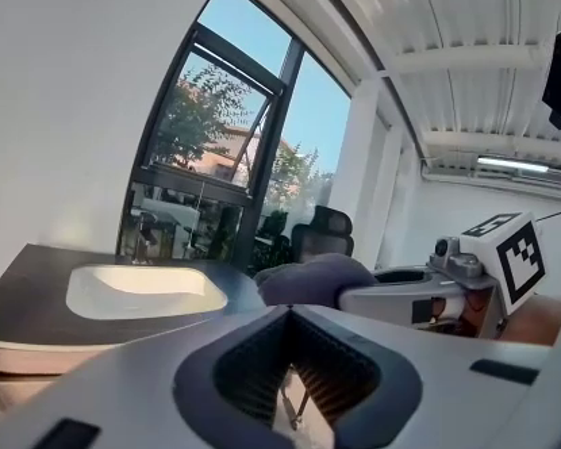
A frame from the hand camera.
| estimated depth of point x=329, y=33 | 1.28 m |
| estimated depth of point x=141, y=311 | 0.58 m |
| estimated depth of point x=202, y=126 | 1.13 m |
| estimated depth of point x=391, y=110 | 2.17 m |
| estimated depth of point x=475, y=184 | 3.02 m |
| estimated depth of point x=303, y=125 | 1.67 m |
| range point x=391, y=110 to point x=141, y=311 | 3.00 m |
